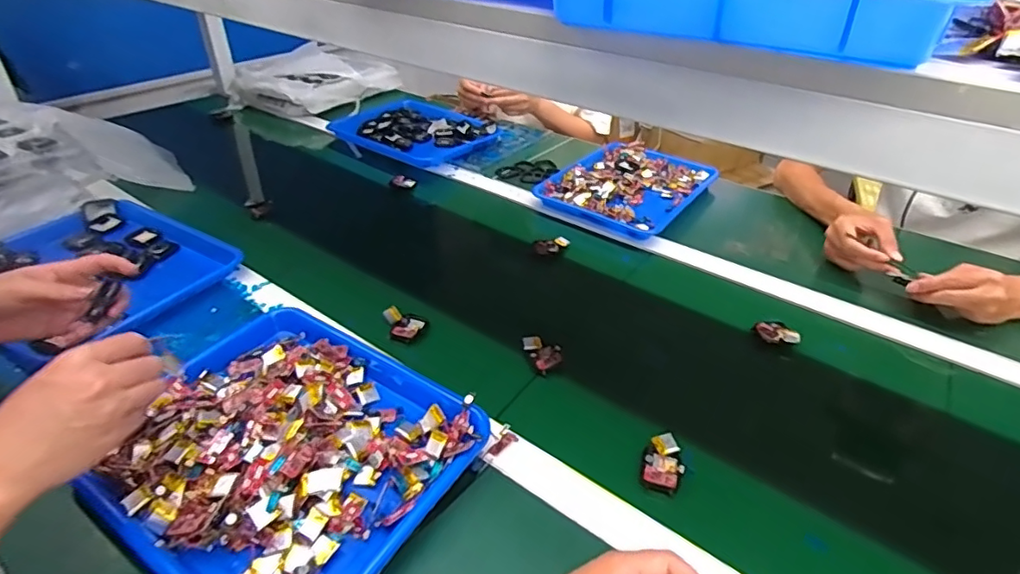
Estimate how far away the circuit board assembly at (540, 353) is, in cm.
66.6
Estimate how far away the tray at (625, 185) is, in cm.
100.9
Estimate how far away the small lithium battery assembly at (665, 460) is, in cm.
54.1
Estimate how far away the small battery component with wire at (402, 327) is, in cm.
69.5
